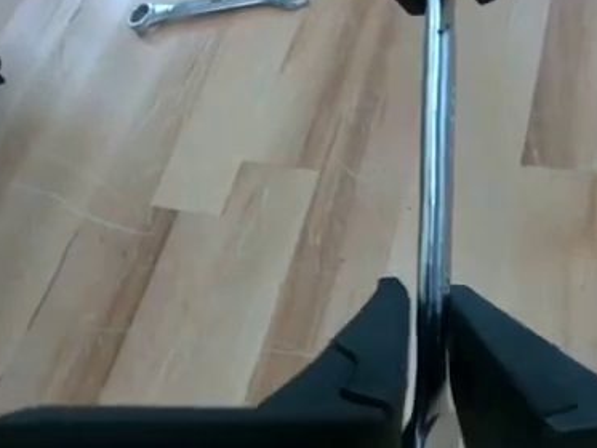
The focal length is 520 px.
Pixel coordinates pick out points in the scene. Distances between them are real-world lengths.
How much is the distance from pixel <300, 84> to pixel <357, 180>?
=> 0.071 meters
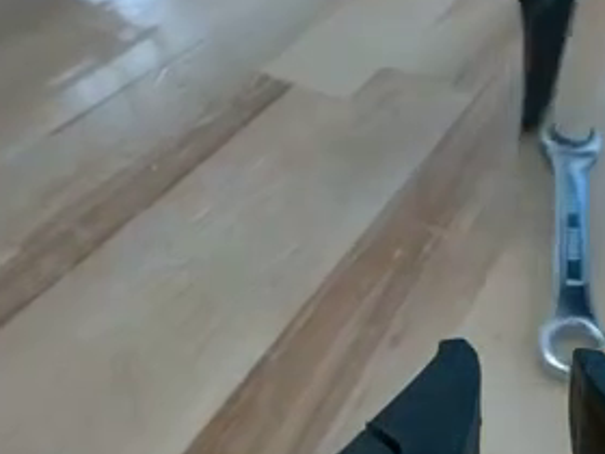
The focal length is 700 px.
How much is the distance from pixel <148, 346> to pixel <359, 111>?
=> 0.130 meters
